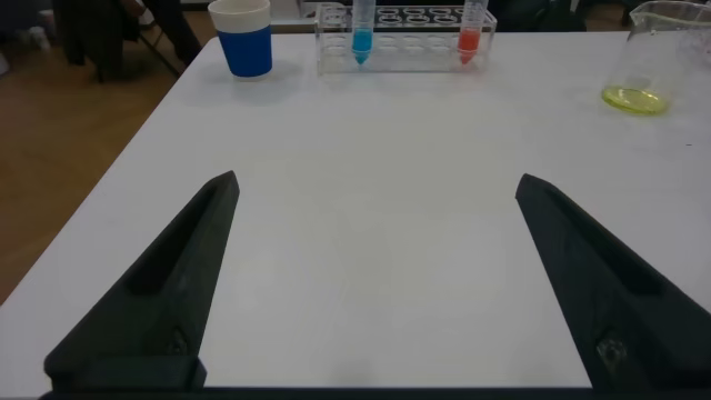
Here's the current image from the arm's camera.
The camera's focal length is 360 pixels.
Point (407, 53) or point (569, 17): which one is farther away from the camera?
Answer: point (569, 17)
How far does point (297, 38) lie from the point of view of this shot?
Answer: 61 cm
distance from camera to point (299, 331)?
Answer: 23 cm
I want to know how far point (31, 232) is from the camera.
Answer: 125 cm
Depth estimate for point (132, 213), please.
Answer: 31 cm
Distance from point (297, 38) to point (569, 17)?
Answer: 91 cm
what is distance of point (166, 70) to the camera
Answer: 220 cm
